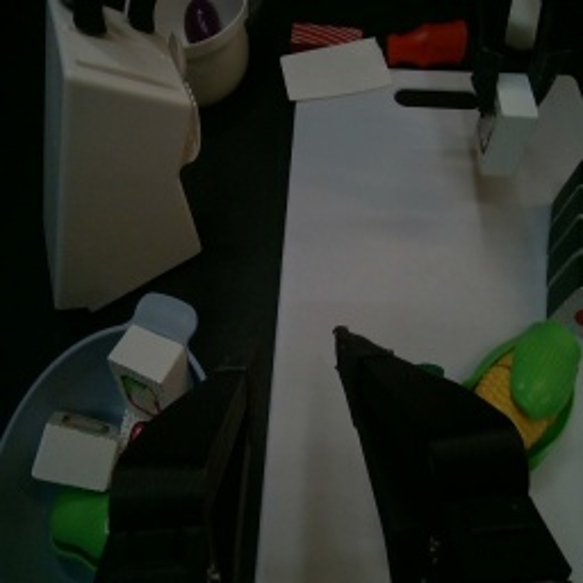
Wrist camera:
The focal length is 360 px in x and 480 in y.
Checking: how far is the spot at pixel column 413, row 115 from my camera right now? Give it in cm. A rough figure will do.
roughly 34 centimeters
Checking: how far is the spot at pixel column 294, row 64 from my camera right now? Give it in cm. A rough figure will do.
roughly 37 centimeters
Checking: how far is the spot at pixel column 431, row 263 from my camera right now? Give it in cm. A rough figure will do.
roughly 28 centimeters
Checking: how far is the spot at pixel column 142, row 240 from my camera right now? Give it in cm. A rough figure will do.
roughly 25 centimeters
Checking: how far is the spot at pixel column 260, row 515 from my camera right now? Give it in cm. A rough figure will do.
roughly 22 centimeters
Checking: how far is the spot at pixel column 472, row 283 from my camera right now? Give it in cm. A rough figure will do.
roughly 27 centimeters
